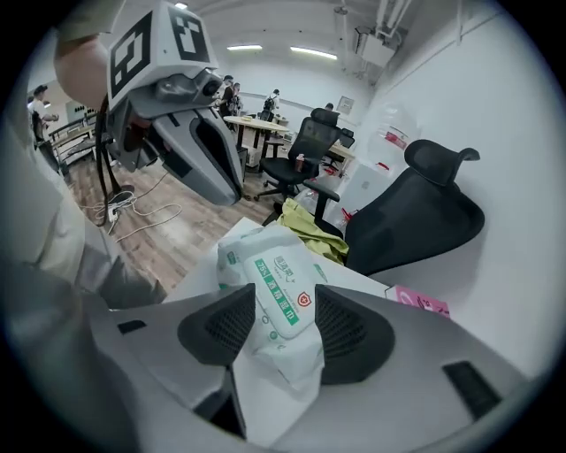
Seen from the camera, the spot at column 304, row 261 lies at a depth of 18.5 cm.
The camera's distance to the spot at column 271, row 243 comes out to 18.5 cm.
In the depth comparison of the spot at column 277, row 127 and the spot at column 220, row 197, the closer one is the spot at column 220, row 197.
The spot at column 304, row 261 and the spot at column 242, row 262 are 8.5 cm apart.
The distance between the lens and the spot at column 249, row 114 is 468.9 cm.
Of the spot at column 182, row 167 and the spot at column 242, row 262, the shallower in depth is the spot at column 182, row 167.
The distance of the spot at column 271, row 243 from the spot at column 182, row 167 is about 13.7 cm.
